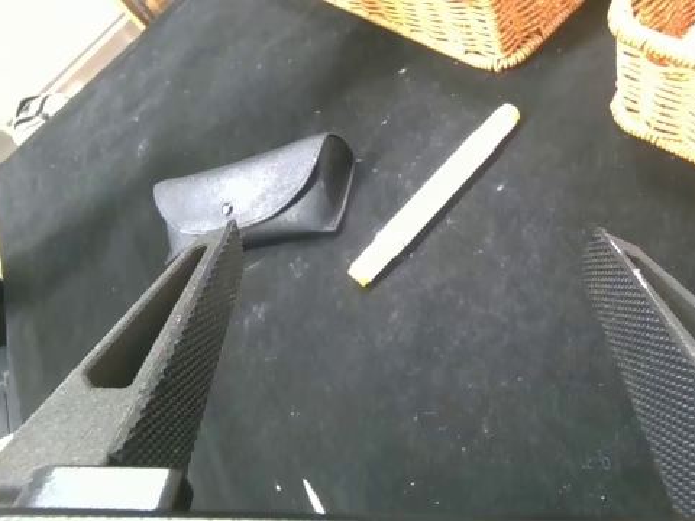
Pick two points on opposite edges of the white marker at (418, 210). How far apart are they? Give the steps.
Actual size: about 15.5 cm
Edges: (355, 279), (516, 107)
Size in the image = sqrt((516 - 355)^2 + (279 - 107)^2) = 236 px
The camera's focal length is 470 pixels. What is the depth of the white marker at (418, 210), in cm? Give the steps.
Distance from the camera = focal length * actual size / size in the image = 470 * 15.5 / 236 = 30.9 cm
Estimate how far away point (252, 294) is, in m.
0.343
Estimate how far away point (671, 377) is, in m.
0.085
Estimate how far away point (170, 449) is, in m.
0.084
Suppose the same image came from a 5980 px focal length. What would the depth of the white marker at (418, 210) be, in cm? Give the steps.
Distance from the camera = focal length * actual size / size in the image = 5980 * 15.5 / 236 = 392.8 cm
